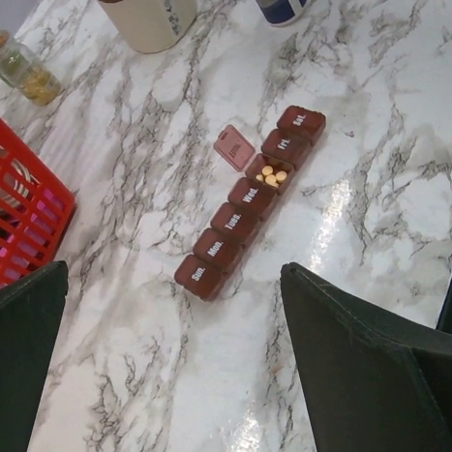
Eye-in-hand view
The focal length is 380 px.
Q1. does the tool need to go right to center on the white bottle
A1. Nope.

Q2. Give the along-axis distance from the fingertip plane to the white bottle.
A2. 395 mm.

